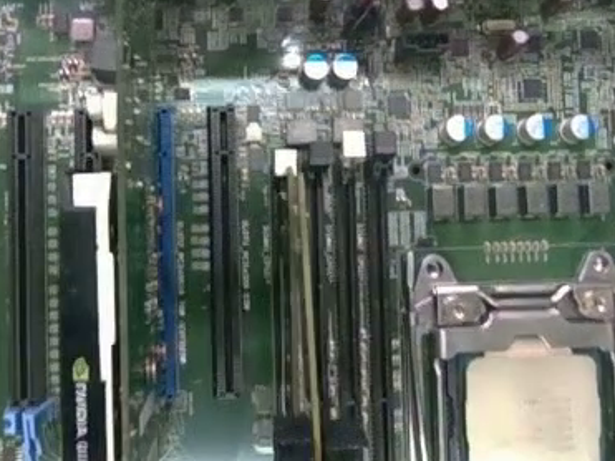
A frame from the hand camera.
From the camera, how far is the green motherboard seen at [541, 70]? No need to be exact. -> That's 9 inches.
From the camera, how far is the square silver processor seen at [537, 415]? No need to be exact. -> That's 8 inches.
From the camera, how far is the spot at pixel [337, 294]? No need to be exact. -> That's 8 inches.
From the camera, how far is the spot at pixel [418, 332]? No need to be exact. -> That's 8 inches.
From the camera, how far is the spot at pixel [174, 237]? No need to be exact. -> That's 8 inches.
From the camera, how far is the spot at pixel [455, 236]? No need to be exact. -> That's 9 inches.
